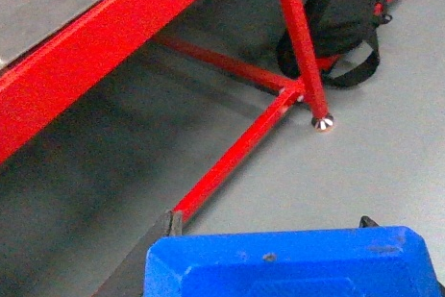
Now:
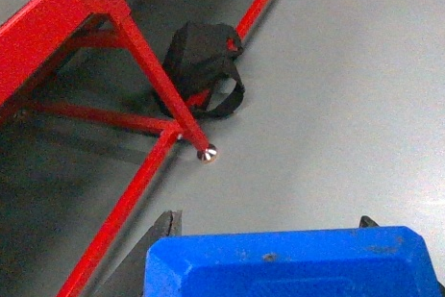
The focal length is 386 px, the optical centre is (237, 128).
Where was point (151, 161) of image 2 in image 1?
[267, 118]
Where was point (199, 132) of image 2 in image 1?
[323, 97]
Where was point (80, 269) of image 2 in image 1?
[183, 208]
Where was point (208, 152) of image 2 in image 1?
[324, 121]
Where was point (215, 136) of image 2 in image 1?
[334, 105]
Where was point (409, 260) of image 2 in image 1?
on the gripper
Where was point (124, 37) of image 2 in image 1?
out of view
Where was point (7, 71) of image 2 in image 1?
out of view
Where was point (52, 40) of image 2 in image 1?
out of view
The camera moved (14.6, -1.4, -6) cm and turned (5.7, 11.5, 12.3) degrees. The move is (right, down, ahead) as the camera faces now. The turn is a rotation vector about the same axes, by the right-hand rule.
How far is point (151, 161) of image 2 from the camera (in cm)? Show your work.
In image 1: (267, 118)
Lens distortion: small
Corrected for the turn = (267, 118) rotated by (-5.7, -11.5, -12.3) degrees = (191, 158)
Shift in x = 191 − 151 = 40 px
Pixels from centre = 191 − 237 = -46 px
Depth = (focal length × move right − pixels from centre × move ahead) / shift = (386 × 14.6 − (-46) × (-6)) / 40 = (5635.6 − 276) / 40 = 5359.6 / 40 = 134.0 cm
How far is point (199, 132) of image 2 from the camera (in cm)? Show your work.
In image 1: (323, 97)
Lens distortion: small
Corrected for the turn = (323, 97) rotated by (-5.7, -11.5, -12.3) degrees = (240, 127)
Shift in x = 240 − 199 = 41 px
Pixels from centre = 240 − 237 = 3 px
Depth = (focal length × move right − pixels from centre × move ahead) / shift = (386 × 14.6 − 3 × (-6)) / 41 = (5635.6 − (-18)) / 41 = 5653.6 / 41 = 137.9 cm
